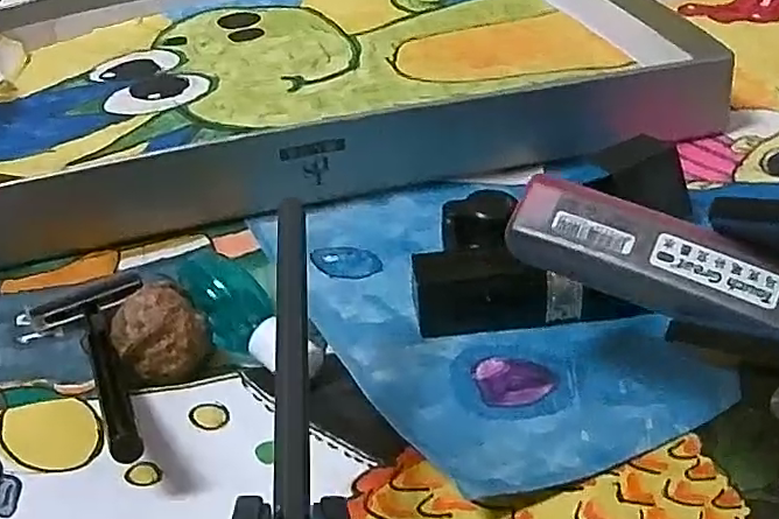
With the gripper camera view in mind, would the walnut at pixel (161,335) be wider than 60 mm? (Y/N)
N
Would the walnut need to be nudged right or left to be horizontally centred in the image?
right
